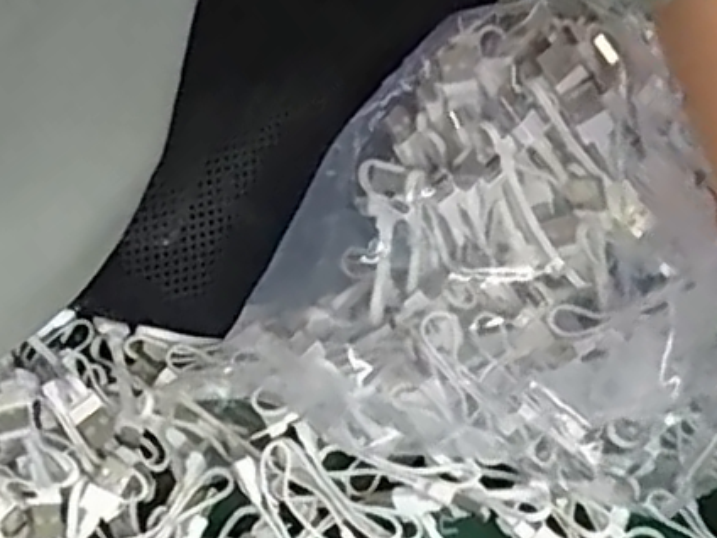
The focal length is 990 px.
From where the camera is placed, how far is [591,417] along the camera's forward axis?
1.271 feet

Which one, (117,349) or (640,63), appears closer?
(640,63)

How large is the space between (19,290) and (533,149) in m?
0.205

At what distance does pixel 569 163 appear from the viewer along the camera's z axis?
390mm

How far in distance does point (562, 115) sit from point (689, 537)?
17.2 centimetres

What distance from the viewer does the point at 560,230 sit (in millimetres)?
394

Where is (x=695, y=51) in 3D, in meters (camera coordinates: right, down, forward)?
(0.105, -0.067, 0.308)

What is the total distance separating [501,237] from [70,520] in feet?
0.655

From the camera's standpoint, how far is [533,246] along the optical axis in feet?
1.289

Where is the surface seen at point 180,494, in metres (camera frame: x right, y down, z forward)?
(-0.070, 0.089, 0.390)

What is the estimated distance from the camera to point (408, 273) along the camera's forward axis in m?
0.400

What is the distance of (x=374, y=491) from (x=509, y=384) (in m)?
0.069

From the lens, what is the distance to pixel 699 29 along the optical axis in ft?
0.986

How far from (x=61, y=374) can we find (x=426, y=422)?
0.491ft

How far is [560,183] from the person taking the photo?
0.392 meters

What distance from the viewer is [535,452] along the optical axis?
0.390m

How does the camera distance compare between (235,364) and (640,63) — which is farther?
(235,364)

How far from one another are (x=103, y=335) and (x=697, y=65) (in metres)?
0.265

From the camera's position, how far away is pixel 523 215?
0.389 meters

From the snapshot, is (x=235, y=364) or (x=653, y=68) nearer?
(x=653, y=68)

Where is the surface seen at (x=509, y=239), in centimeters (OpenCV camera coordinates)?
(6.0, -1.2, 39.6)
